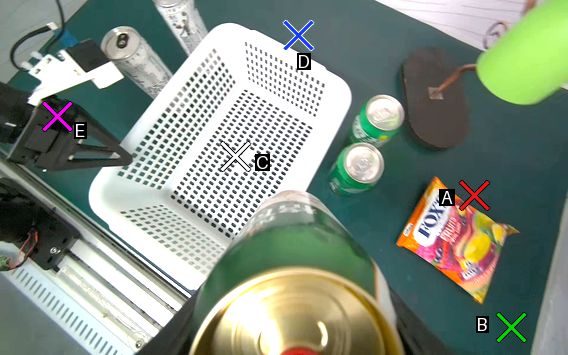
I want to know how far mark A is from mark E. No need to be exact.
652 millimetres
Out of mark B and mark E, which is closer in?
mark E
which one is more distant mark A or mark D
mark D
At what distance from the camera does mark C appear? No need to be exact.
401 millimetres
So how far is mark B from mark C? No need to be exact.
561 millimetres
